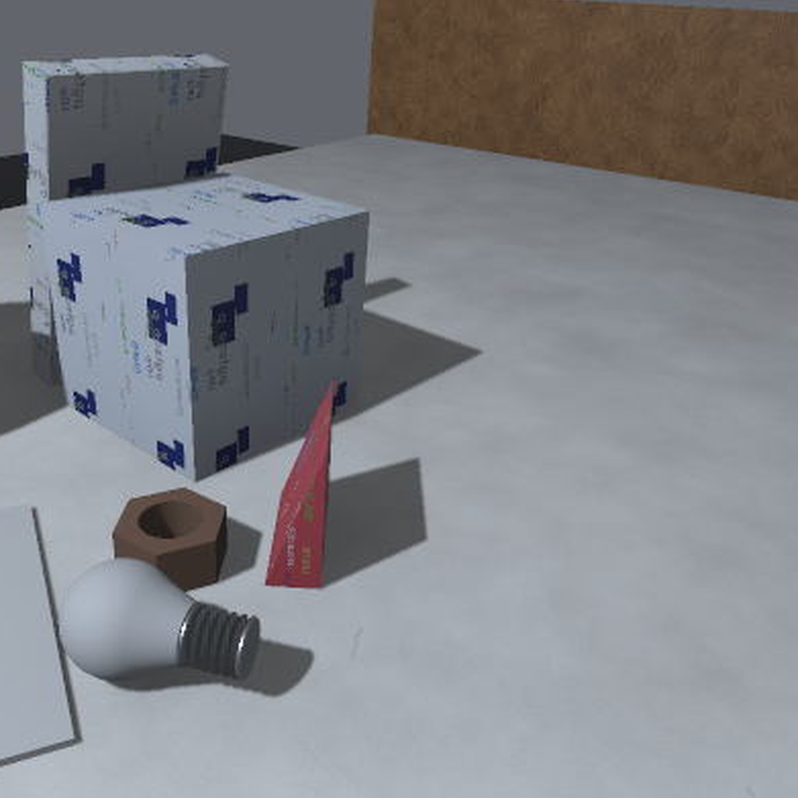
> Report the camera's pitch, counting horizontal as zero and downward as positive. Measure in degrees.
27
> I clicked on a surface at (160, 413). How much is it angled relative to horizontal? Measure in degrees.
90
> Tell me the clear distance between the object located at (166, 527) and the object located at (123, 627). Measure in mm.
10
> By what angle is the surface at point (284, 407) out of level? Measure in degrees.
90
